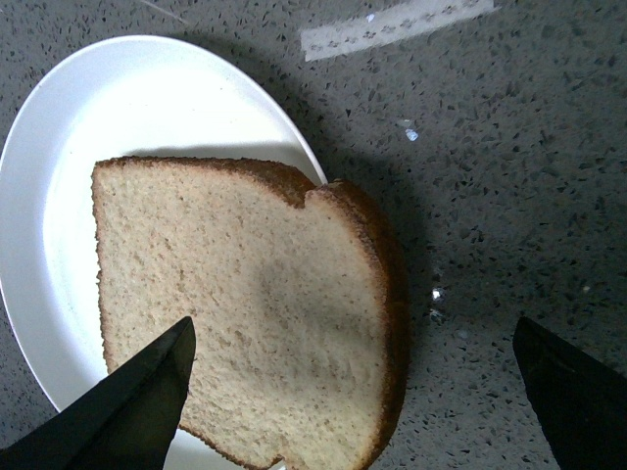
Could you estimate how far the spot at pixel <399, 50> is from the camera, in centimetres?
12.0 cm.
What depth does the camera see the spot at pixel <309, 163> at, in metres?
0.128 m.
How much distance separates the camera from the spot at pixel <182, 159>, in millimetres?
133 mm.
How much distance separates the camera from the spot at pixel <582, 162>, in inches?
4.2 in.
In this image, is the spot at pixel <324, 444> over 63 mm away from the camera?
Yep.
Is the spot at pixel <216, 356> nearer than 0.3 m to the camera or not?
Yep.
